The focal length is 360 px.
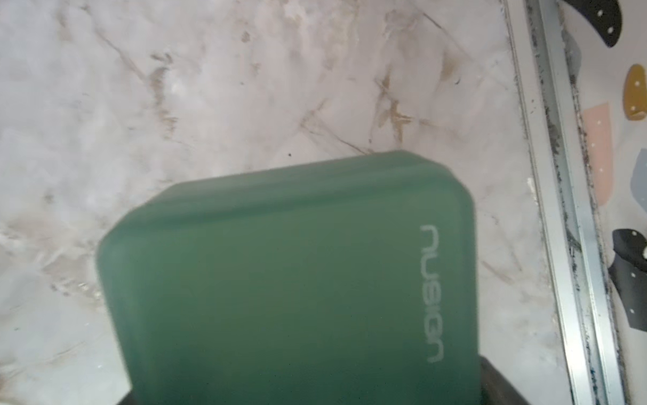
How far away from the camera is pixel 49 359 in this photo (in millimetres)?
176

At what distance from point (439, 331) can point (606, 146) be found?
0.200 m

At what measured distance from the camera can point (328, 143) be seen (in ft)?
0.550

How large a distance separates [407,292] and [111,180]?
153 millimetres

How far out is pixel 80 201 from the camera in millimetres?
168

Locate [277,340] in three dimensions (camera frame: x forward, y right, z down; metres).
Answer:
(0.070, -0.009, 0.024)

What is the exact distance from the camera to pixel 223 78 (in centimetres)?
16.3

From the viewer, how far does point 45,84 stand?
161mm

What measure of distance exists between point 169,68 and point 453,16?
13.4cm

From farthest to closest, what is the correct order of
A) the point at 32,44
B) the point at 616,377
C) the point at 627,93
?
1. the point at 616,377
2. the point at 627,93
3. the point at 32,44

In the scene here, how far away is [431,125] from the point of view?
0.551 feet

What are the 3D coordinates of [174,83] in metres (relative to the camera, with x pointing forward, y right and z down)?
(0.162, -0.069, -0.052)

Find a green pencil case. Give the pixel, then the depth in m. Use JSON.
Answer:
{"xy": [298, 297], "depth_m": 0.068}

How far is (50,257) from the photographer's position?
0.170m

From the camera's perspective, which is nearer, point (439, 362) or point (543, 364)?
point (439, 362)

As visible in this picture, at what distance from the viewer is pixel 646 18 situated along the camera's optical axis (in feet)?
0.536

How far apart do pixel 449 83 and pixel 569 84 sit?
0.334 ft

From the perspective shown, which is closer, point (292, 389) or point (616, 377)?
point (292, 389)
